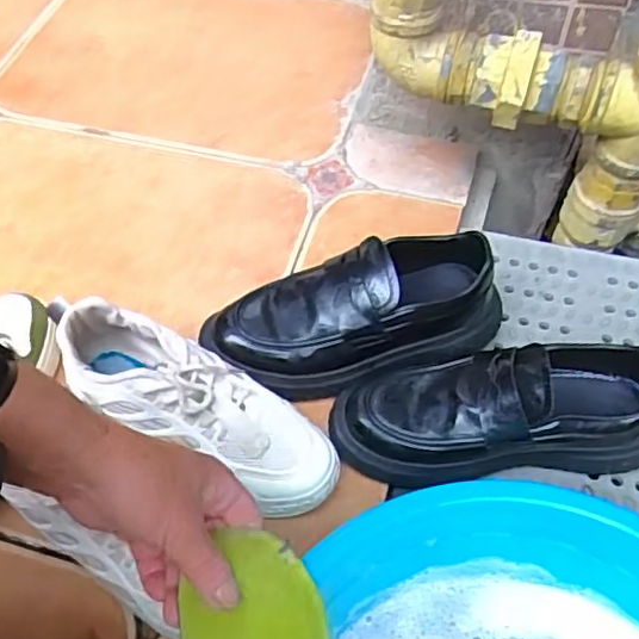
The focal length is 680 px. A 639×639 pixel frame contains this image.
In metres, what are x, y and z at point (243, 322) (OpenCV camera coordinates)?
(-0.071, 0.003, 0.638)

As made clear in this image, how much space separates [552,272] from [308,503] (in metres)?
0.37

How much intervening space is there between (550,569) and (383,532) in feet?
0.44

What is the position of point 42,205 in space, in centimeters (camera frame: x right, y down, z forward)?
(-33.6, -13.7, 83.1)

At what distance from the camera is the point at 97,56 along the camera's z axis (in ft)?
3.42

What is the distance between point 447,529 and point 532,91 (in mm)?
425

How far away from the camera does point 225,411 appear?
562mm

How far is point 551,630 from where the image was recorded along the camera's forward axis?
0.47m

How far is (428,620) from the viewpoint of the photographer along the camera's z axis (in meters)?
0.49

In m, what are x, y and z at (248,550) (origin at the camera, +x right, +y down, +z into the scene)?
(-0.044, 0.143, 0.414)

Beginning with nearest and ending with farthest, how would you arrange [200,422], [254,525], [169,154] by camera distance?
1. [254,525]
2. [200,422]
3. [169,154]

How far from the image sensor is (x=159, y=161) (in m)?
0.88

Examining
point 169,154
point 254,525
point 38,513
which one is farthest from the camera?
point 169,154

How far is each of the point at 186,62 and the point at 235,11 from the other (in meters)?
0.15

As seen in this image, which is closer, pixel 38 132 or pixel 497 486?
pixel 497 486

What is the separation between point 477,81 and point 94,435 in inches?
20.14

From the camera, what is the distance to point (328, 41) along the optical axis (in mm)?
1017

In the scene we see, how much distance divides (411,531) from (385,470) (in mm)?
130

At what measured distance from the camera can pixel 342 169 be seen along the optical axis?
0.85 m

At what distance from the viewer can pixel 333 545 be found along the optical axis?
0.44 meters

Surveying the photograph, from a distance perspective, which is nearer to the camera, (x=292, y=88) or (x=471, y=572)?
(x=471, y=572)

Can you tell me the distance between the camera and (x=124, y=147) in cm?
89.9

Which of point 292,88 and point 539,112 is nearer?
point 539,112
